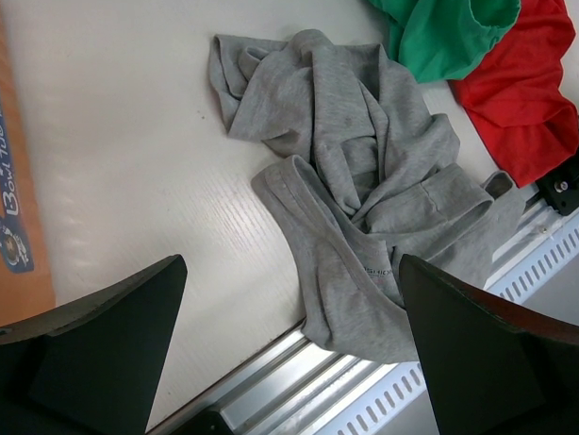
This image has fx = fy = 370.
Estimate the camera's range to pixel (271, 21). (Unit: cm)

35.2 centimeters, roughly.

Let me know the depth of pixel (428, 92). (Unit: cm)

39.1 centimeters or so.

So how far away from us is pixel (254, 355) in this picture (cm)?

Close to 32.8 centimeters.

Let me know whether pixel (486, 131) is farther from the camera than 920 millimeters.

nope

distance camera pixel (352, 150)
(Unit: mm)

Close to 337 millimeters.

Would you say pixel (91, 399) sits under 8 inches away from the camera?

yep

